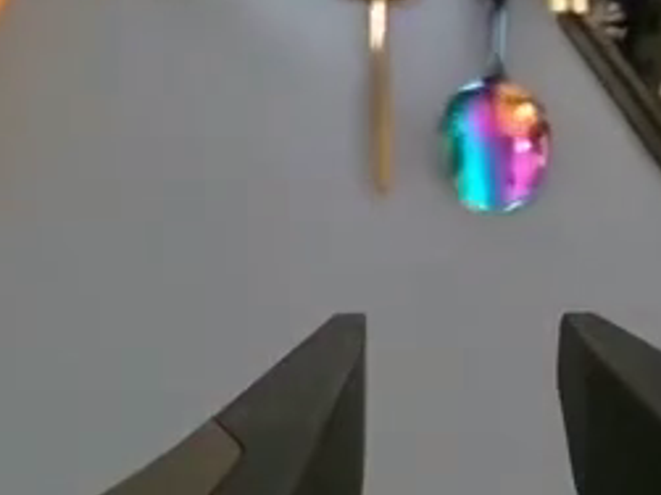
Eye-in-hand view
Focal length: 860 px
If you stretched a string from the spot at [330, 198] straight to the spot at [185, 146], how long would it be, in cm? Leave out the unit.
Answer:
6.1
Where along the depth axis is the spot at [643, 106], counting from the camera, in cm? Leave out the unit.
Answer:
38.1
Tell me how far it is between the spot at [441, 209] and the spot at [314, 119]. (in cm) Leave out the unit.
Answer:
7.0
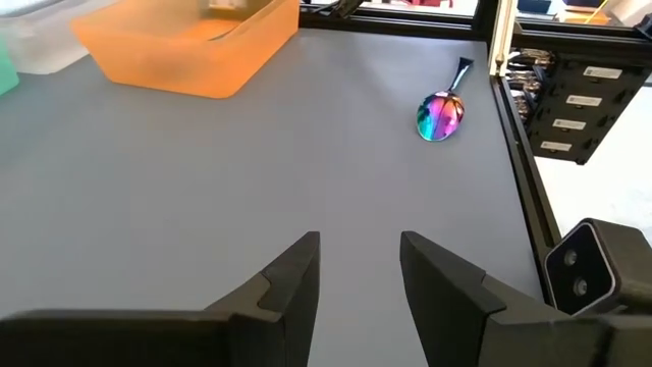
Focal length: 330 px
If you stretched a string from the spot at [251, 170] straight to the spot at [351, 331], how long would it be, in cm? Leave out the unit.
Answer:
15.7
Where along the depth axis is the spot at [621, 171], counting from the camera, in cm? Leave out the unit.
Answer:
150.1
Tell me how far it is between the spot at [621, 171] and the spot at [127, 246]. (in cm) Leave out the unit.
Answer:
196.0
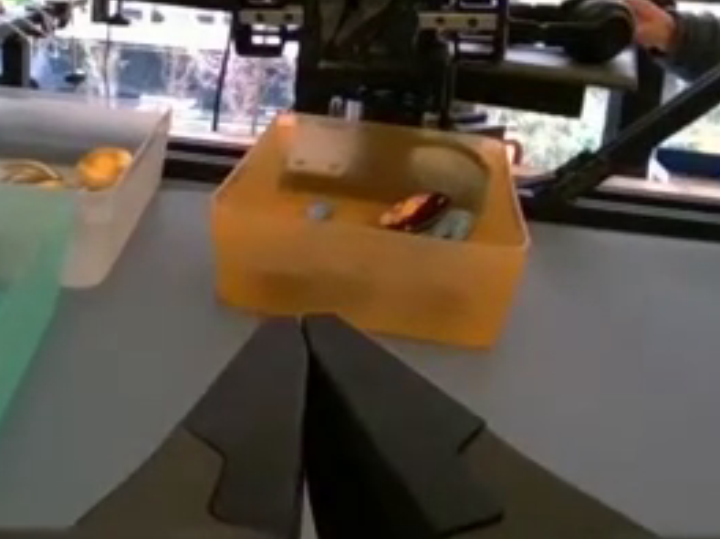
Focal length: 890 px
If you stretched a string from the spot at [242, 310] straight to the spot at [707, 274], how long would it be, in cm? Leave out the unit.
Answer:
35.9
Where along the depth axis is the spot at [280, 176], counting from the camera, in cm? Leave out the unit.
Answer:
72.4
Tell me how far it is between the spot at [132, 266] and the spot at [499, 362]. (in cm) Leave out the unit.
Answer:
23.8
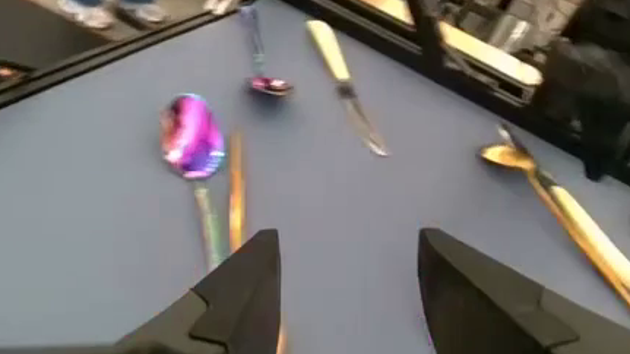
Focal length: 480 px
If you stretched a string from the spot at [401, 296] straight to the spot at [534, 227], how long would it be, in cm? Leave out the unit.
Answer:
16.3
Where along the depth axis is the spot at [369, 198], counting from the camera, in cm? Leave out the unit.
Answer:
37.7
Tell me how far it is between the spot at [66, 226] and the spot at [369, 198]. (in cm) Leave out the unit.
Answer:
21.5
